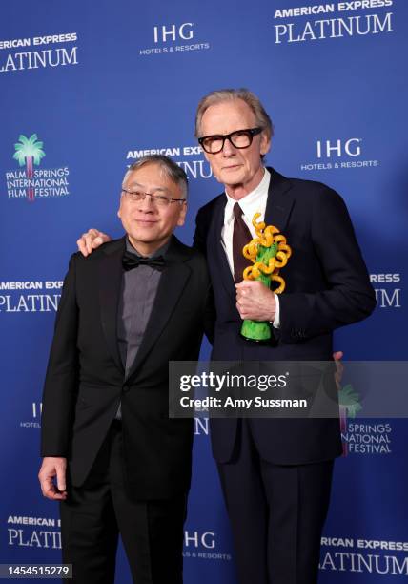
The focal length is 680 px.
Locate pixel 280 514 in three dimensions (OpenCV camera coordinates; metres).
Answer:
(0.21, 0.61, 1.85)

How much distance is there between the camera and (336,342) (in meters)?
2.84

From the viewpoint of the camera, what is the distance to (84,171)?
3.11 meters

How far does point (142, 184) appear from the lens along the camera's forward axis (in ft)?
6.28

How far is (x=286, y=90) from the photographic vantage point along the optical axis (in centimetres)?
281

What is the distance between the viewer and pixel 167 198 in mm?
1915

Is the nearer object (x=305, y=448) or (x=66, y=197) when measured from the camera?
(x=305, y=448)

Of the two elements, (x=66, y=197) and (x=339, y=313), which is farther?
(x=66, y=197)

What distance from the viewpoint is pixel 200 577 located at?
3090 millimetres

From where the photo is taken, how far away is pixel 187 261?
6.48 ft

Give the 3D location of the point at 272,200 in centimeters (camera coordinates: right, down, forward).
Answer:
(19, -25, 186)

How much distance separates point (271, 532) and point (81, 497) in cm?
55

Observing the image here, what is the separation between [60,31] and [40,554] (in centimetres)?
246

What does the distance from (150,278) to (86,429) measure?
1.53 feet

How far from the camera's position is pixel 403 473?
279cm

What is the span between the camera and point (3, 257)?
3240 millimetres

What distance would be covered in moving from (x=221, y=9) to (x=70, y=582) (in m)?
2.27

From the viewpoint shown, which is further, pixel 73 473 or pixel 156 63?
pixel 156 63

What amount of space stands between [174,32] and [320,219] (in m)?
1.53

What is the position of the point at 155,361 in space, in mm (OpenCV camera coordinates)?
(-133, 191, 1881)

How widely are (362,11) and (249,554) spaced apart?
2.06 m
